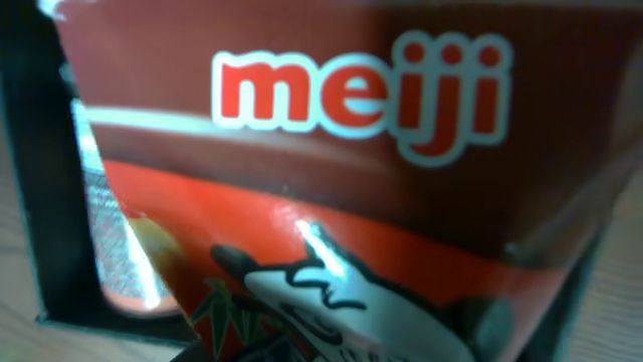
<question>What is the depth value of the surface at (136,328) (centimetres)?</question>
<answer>It's 13.4 centimetres away.</answer>
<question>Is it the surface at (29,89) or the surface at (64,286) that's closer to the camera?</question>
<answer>The surface at (29,89) is nearer the lens.</answer>
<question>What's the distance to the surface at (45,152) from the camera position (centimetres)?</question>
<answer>Roughly 12.4 centimetres.</answer>
